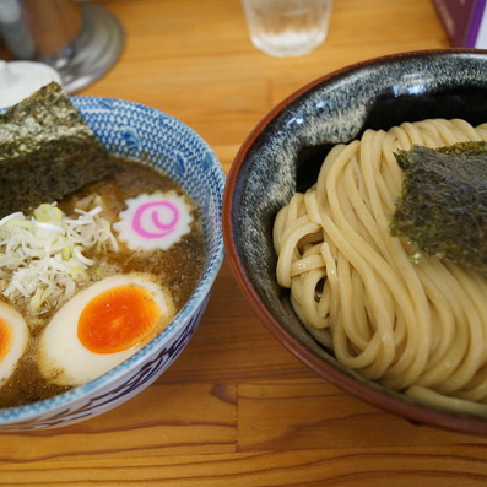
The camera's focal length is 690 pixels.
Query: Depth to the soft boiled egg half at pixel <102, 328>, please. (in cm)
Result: 25
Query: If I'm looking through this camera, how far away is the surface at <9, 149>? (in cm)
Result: 28
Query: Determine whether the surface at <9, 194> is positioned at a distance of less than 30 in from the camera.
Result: yep
